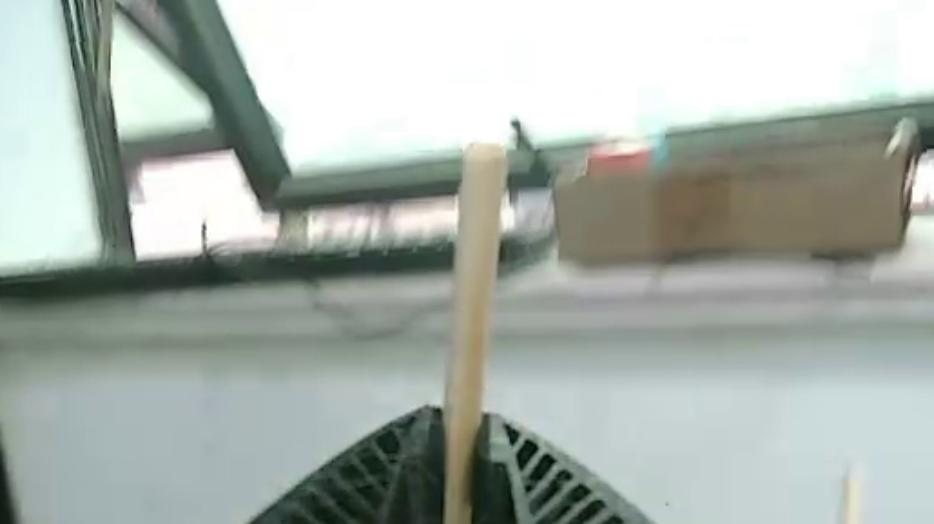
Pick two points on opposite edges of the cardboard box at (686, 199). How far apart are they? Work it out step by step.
Real size ≈ 17.9 cm
Endpoints: (555, 208), (908, 185)
Apparent size = √((908 − 555)² + (208 − 185)²) = 354 px
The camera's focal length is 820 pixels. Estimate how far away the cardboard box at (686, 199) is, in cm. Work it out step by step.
Distance from the camera = focal length × real size ÷ apparent size = 820 × 17.9 ÷ 354 = 41.5 cm
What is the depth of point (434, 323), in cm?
51.8
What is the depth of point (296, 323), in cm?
54.7
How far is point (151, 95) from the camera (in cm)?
89.8
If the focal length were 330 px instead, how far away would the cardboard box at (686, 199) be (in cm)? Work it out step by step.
Distance from the camera = focal length × real size ÷ apparent size = 330 × 17.9 ÷ 354 = 16.7 cm
